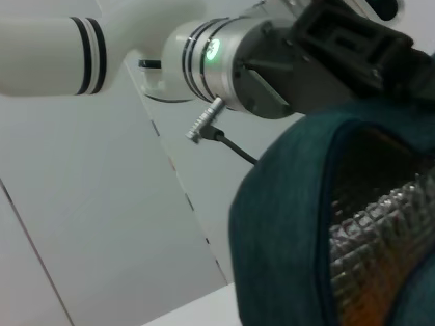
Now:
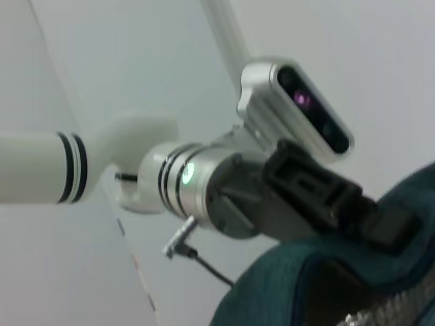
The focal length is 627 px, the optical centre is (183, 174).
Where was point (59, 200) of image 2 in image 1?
[79, 92]
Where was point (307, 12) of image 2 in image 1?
out of view
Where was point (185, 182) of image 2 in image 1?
[209, 60]
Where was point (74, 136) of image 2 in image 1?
[90, 20]
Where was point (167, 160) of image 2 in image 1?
[190, 39]
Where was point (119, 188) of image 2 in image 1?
[144, 77]
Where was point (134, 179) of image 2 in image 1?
[158, 65]
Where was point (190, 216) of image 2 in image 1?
[217, 97]
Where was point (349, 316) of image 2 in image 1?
[393, 188]
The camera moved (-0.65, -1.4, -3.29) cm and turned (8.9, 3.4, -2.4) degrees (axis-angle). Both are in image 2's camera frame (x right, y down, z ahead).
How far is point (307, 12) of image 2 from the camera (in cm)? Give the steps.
In image 1: out of view, so can't triangulate
Depth by eye ≈ 100.3 cm
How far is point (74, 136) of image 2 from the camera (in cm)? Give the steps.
In image 1: (90, 20)
Lens distortion: small
With the camera's turn undone = (90, 20) rotated by (-8.9, -3.4, 2.4) degrees = (59, 115)
Disparity in y = 115 − 136 = -21 px
Pixels from centre = 115 − 174 = -59 px
Depth = (focal length × move down − pixels from centre × move ahead) ÷ disparity = (627 × (-1.4) − (-59) × (-3.29)) ÷ (-21) = (-877.8 − 194.11) ÷ (-21) = -1071.91 ÷ (-21) = 51.0 cm
